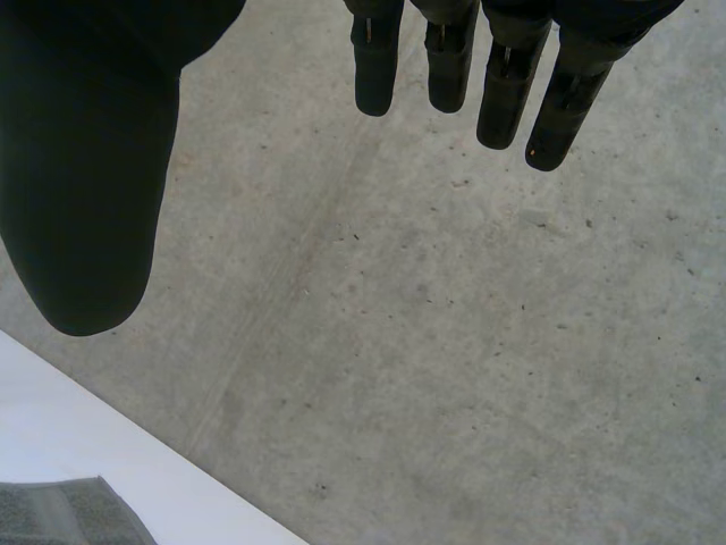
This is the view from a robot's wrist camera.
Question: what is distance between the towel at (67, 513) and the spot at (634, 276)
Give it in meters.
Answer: Around 0.743 meters.

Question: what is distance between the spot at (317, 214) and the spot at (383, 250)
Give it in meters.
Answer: Around 0.122 meters.

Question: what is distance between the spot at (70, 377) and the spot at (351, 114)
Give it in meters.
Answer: Around 0.635 meters.

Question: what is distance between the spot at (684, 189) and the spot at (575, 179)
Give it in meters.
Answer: Around 0.144 meters.

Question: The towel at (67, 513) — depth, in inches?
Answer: It's roughly 18.1 inches from the lens.

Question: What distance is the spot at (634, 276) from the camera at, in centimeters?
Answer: It's roughly 61.4 centimeters from the lens.

